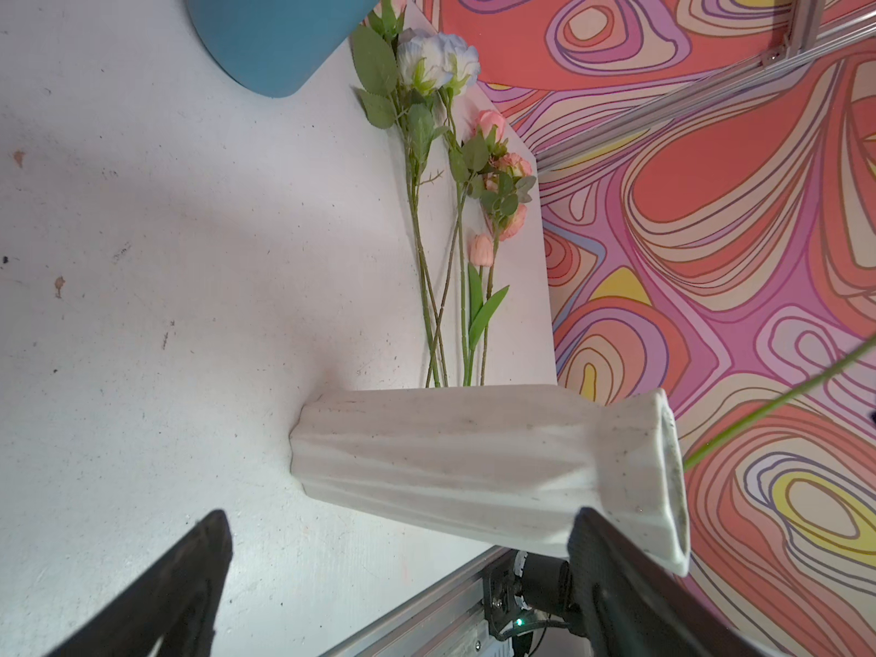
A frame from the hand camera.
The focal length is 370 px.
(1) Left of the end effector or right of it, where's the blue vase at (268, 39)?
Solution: left
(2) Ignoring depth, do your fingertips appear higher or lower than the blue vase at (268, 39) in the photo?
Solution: lower
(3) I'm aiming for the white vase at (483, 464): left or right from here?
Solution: right
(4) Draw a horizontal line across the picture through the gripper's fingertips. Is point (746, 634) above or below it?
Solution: below
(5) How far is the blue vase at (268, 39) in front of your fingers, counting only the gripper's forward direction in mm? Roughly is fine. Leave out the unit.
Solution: 250
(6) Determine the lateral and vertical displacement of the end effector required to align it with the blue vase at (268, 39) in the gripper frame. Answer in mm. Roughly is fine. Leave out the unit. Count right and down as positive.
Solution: -92, -137
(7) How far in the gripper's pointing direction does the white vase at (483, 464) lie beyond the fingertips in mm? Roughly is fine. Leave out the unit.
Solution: 67
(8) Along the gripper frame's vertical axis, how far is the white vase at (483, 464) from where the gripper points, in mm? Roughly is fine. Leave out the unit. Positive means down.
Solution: 48
